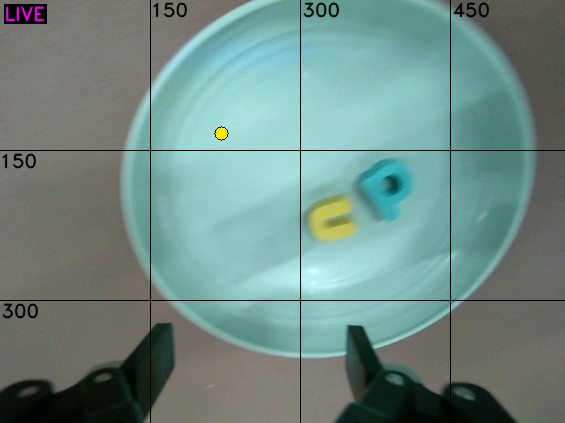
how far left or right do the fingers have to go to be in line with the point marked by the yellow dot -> 2.1 cm to the left.
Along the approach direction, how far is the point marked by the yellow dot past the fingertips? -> 1.7 cm.
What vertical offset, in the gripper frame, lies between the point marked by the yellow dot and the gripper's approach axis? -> 9.8 cm up.
